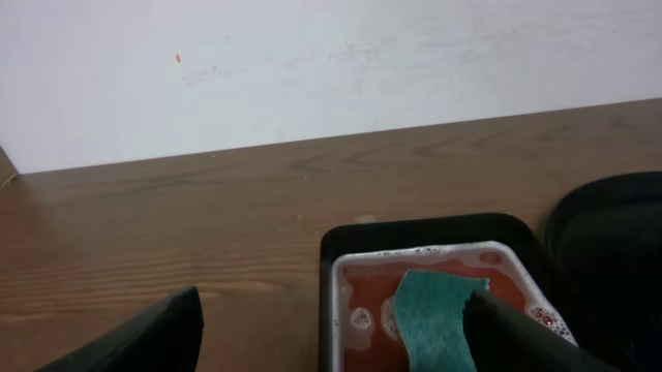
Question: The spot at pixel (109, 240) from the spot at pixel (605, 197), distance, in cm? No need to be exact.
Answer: 57 centimeters.

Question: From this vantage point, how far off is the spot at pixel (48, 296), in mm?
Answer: 335 millimeters.

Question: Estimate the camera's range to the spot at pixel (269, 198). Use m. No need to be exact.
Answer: 0.45 meters.

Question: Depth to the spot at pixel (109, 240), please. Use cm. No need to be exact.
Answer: 41 centimeters.

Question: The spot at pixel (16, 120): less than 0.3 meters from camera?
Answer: No.

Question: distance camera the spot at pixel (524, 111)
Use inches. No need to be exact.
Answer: 24 inches.

